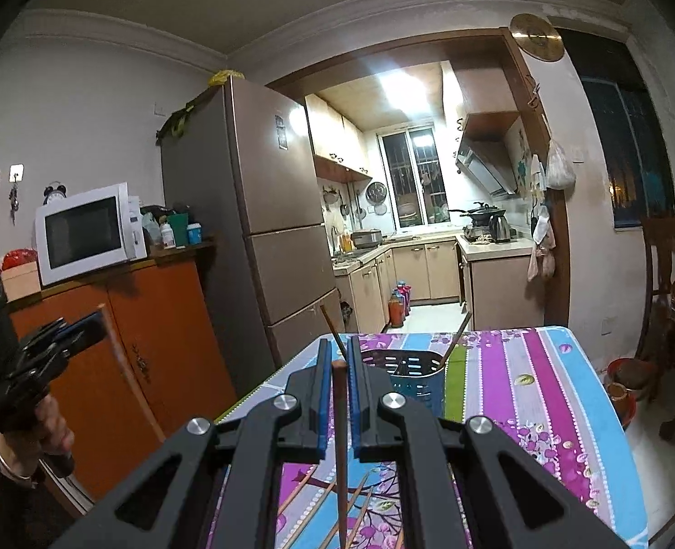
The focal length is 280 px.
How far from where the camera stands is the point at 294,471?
14.11 inches

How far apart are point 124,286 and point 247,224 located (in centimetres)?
50.7

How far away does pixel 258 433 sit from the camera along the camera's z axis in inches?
2.41

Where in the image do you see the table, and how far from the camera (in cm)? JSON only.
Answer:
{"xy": [543, 389], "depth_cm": 39.0}

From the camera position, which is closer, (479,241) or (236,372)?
(236,372)

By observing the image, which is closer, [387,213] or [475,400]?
[475,400]

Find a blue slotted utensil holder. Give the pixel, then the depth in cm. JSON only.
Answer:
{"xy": [407, 380], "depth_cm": 34.9}

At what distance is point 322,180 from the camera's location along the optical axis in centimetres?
296.0

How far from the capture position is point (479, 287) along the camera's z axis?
1.604m

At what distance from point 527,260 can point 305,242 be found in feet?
4.387

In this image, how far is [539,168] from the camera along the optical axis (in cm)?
115.9

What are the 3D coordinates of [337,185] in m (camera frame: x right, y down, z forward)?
(0.004, -1.086, 3.305)

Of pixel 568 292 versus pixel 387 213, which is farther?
pixel 387 213

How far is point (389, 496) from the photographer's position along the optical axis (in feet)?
0.929

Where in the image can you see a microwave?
[88,233]

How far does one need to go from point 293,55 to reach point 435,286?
2.748 metres

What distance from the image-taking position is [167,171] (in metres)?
1.186

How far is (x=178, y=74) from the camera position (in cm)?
121.0

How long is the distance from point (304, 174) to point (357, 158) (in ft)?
6.318

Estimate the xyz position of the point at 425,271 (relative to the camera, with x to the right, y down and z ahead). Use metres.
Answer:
(1.019, -0.034, 3.120)
